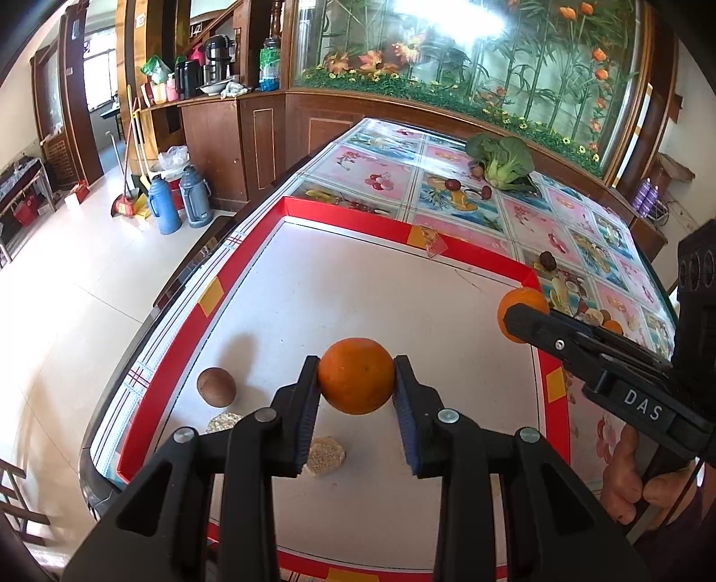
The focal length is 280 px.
For the brown round fruit at (x=215, y=383) to come late in a sideways sweep across the picture, which side should the sweep start on, left or right?
right
If a tool sweeps the brown round fruit at (x=215, y=383) rightward in the camera image, does the brown round fruit at (x=215, y=383) get closer to the orange at (x=356, y=374)?
yes
